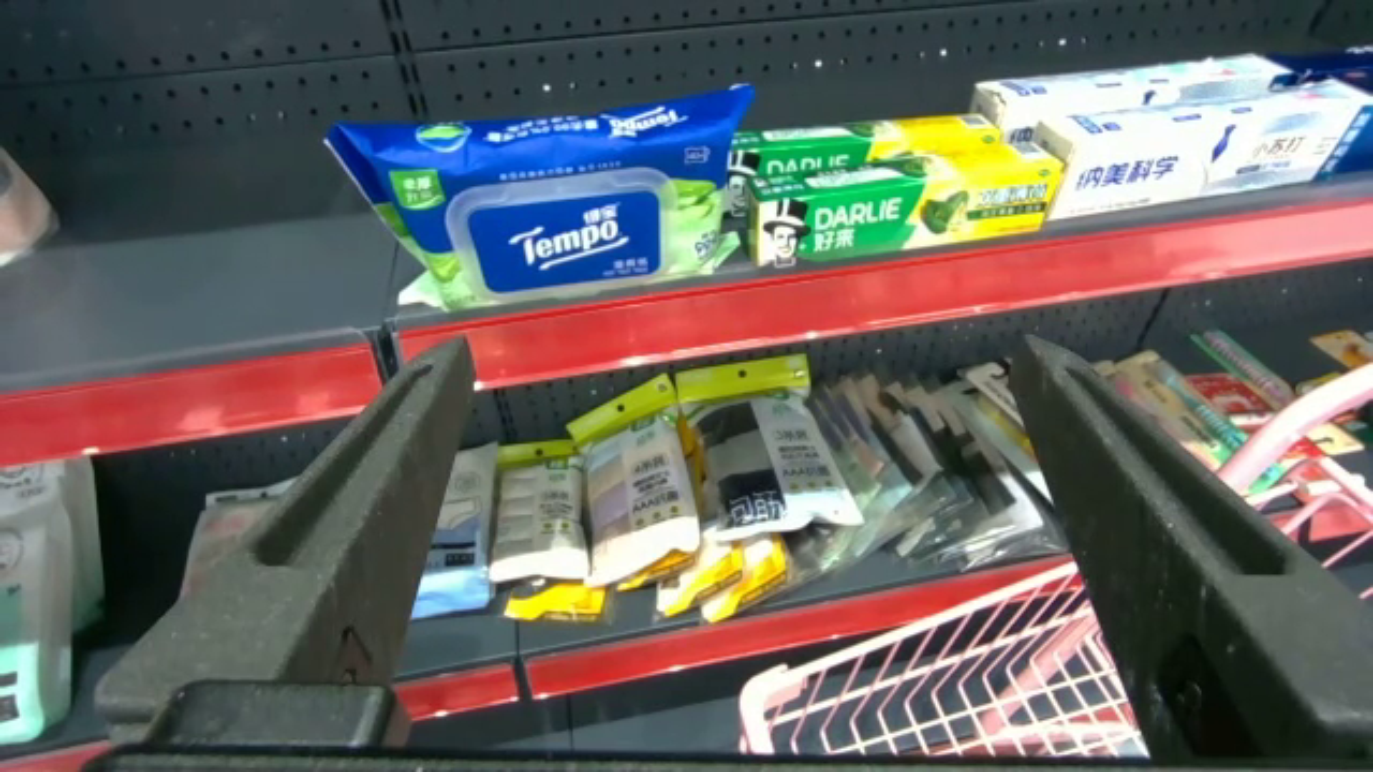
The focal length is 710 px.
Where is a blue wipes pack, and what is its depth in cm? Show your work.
Position in the image: (545, 206)
Edges: (381, 218), (723, 185)
Span in the image = sqrt((723 - 381)^2 + (218 - 185)^2) = 344 px
True span ≈ 18.2 cm
Distance = focal length * true span / span in the image = 710 * 18.2 / 344 = 37.6 cm
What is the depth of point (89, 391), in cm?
38.1
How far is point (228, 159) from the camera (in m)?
0.545
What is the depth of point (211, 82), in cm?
54.8
